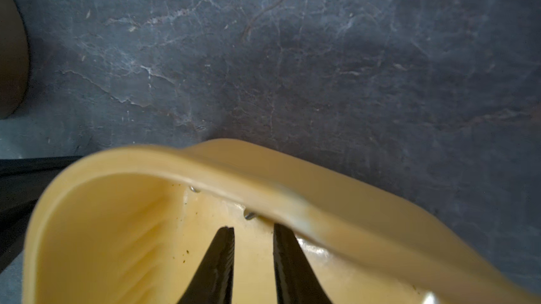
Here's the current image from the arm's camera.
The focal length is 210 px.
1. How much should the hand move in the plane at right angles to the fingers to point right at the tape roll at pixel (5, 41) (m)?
0.168 left; 0.070 up
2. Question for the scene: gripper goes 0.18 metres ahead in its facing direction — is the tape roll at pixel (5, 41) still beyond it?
No
